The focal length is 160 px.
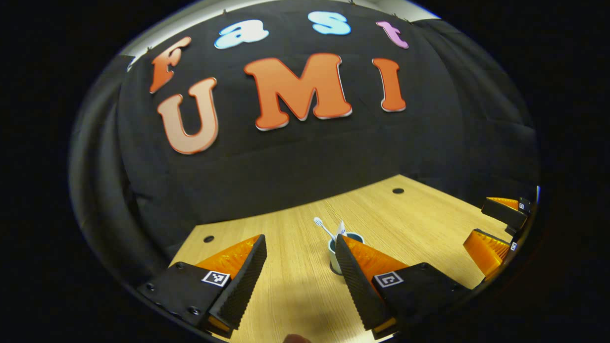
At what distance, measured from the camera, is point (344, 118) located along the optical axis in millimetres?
366

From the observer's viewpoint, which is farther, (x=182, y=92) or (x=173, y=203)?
(x=173, y=203)

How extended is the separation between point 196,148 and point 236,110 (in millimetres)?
147

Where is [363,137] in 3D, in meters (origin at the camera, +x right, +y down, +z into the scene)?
(0.155, -0.102, 0.394)

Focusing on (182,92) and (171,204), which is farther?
(171,204)

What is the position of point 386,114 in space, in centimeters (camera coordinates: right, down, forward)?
(22.7, -18.2, 37.4)

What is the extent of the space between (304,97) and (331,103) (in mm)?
69

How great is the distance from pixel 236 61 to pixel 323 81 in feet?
0.701

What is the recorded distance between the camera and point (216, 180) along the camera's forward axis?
36.0 cm

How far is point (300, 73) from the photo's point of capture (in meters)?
0.301

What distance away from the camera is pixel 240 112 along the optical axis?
310mm

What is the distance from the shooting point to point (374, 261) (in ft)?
0.275

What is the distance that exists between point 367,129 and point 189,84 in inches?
18.79

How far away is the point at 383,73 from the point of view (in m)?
0.319

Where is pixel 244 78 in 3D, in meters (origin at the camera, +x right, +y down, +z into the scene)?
(-0.135, -0.239, 0.281)

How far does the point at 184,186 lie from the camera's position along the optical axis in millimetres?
345

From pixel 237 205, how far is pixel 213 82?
371mm

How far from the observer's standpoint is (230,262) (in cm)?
8.0

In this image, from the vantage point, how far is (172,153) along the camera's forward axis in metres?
0.307

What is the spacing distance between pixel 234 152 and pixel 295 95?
8.05 inches
